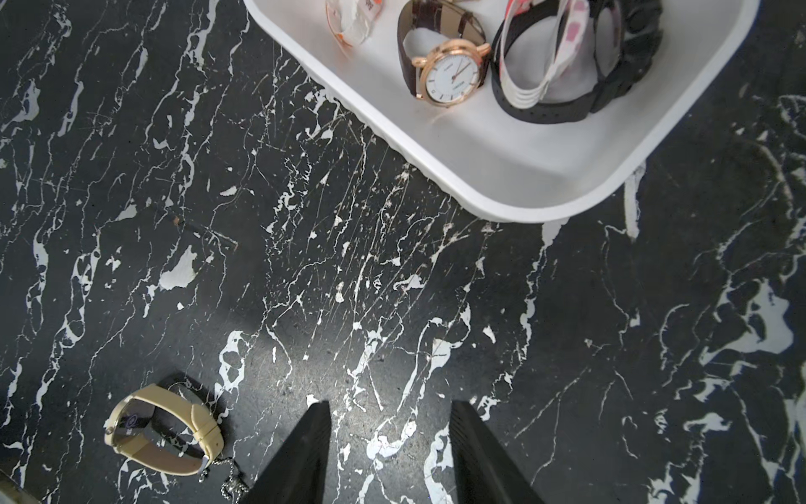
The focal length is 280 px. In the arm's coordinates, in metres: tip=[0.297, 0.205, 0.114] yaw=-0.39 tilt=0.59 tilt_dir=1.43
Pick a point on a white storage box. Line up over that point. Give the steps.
White storage box: at (510, 166)
Going straight down, the gripper lands at: (418, 349)
Gap right in the image: about 0.063 m
Gap up in the image: about 0.118 m
Image right, in the arm's axes = (cos(yaw), sin(yaw)) = (cos(-0.39), sin(-0.39)) = (0.925, -0.380)
Image up, in the arm's axes = (-sin(yaw), cos(yaw)) = (0.380, 0.925)
Move = gap right * image right + gap up * image up = 0.063 * (0.925, -0.380) + 0.118 * (0.380, 0.925) = (0.103, 0.085) m
Target = tip + move = (0.297, 0.205) + (0.103, 0.085) = (0.400, 0.290) m
Length of the move = sqrt(0.103^2 + 0.085^2) = 0.134 m
Lined up before moving (within 0.02 m)? 0.134 >= 0.02, so no
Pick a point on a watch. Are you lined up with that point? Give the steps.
Watch: at (132, 413)
Going straight down, the gripper lands at: (418, 349)
Gap right in the image: about -0.226 m
Gap up in the image: about -0.056 m
Image right, in the arm's axes = (cos(yaw), sin(yaw)) = (cos(-0.39), sin(-0.39)) = (0.925, -0.380)
Image up, in the arm's axes = (-sin(yaw), cos(yaw)) = (0.380, 0.925)
Move = gap right * image right + gap up * image up = -0.226 * (0.925, -0.380) + (-0.056) * (0.380, 0.925) = (-0.230, 0.034) m
Target = tip + move = (0.297, 0.205) + (-0.230, 0.034) = (0.067, 0.239) m
Length of the move = sqrt((-0.230)^2 + 0.034^2) = 0.232 m
Lined up (within 0.02 m)? 0.232 >= 0.02, so no
